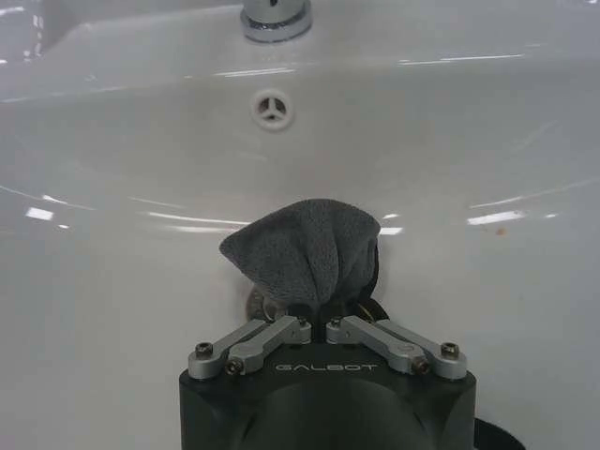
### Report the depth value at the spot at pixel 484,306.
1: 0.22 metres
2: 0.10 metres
1: 0.22 metres

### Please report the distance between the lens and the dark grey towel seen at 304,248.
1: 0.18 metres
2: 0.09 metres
1: 0.18 metres

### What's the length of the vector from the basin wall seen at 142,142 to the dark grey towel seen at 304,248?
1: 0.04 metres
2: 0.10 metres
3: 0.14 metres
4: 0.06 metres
3: 0.14 metres

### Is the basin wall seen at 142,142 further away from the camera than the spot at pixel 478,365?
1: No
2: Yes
2: Yes

